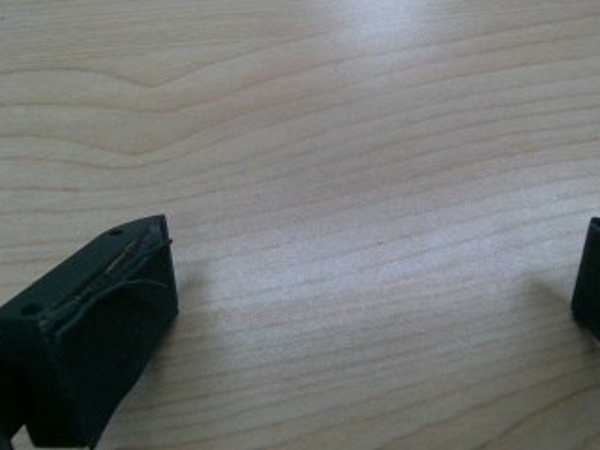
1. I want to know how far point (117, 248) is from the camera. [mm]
73 mm
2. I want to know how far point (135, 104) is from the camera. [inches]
4.9 in
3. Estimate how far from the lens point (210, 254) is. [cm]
10.4 cm
